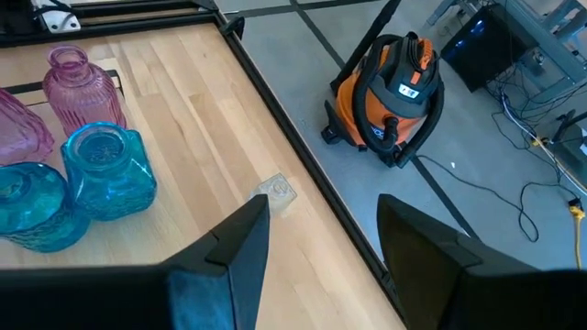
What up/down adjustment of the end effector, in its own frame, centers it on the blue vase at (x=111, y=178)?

The up/down move of the end effector in its own frame that lines it up with the blue vase at (x=111, y=178) is 1.8 inches down.

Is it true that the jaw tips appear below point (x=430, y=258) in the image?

No.

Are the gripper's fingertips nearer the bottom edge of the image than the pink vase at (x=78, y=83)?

Yes.

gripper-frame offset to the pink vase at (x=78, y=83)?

The fingertips need to go 8.3 inches to the left, 1.1 inches up and 7.4 inches forward.

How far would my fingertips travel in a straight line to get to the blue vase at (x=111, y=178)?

That's about 8.7 inches.

